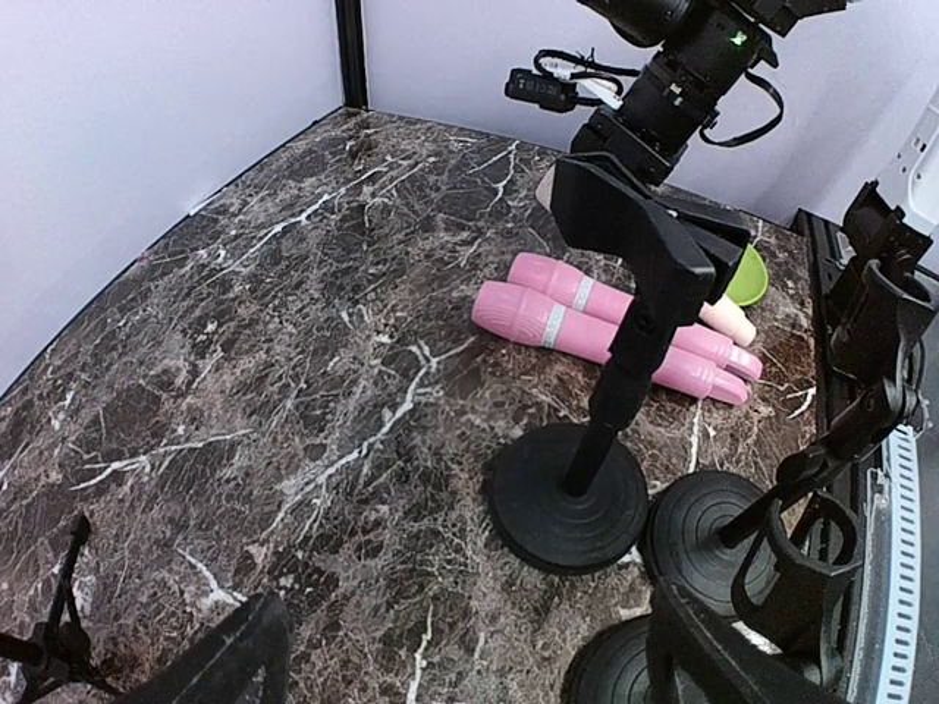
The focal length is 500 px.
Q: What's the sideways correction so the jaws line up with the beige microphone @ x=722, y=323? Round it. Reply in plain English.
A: The sideways correction needed to align the end effector with the beige microphone @ x=722, y=323 is 0.23 m to the right.
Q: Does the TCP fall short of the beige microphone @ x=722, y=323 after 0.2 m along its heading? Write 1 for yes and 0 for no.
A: 1
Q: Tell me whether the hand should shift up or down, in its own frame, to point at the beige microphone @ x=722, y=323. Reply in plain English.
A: In gripper coordinates, the vertical direction toward the beige microphone @ x=722, y=323 is down.
